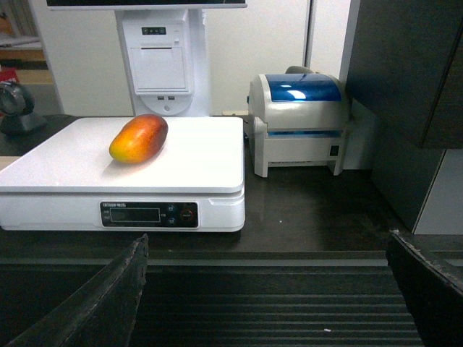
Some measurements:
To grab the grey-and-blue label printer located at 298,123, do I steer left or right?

right

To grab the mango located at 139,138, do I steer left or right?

left

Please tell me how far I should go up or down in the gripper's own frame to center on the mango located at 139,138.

8.4 centimetres down

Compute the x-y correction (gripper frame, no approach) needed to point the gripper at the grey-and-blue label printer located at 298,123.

9.0 centimetres right, 10.1 centimetres down

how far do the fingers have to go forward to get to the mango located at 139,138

approx. 30.4 centimetres

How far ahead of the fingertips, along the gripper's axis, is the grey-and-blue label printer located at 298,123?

approx. 42.0 centimetres

